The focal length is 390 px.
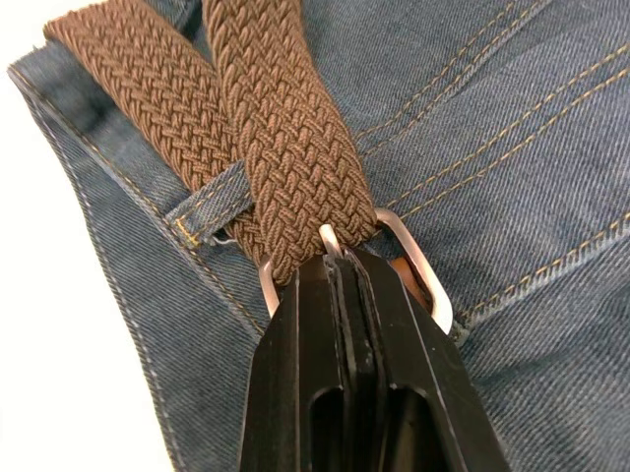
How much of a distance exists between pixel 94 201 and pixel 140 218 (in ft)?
0.069

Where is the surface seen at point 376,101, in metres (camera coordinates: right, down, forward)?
(0.020, -0.043, 0.126)

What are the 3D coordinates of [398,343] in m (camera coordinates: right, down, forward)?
(0.013, 0.018, 0.062)

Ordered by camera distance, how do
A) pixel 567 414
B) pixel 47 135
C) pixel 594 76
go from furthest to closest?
pixel 47 135 > pixel 594 76 > pixel 567 414

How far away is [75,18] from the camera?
122mm

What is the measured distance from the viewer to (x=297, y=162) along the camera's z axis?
0.094 meters

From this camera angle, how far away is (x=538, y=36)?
0.117 meters

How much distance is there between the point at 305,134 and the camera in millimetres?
95

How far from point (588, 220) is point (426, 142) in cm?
4.5

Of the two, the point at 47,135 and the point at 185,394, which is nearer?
the point at 185,394

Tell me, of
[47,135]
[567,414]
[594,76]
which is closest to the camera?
[567,414]

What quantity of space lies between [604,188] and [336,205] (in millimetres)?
64

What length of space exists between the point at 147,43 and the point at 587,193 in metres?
0.128

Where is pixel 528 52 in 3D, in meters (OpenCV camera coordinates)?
(0.063, -0.053, 0.113)

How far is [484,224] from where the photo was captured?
0.097m

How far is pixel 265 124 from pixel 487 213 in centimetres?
6.1

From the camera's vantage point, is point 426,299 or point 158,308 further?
point 158,308

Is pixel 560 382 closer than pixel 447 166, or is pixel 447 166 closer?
pixel 560 382

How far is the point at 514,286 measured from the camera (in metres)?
0.090

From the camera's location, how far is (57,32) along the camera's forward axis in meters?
0.122

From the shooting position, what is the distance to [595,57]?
104 mm

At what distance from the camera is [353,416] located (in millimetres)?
59

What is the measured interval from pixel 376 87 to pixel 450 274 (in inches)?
2.67
